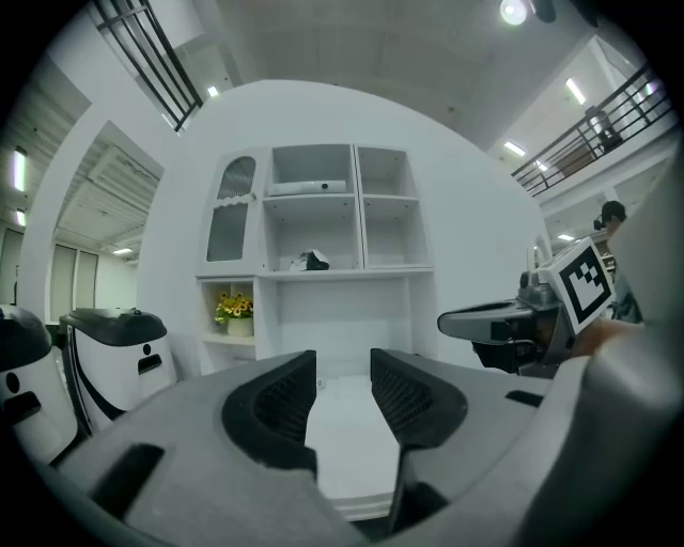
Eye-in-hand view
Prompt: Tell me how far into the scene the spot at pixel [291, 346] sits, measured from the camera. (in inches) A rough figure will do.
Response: 30

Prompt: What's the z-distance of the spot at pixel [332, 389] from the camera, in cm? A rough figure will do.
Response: 63

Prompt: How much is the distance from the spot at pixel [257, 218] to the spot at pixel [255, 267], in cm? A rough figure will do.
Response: 20

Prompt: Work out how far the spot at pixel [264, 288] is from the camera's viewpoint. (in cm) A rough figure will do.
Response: 63

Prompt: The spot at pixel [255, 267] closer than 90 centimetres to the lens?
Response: yes

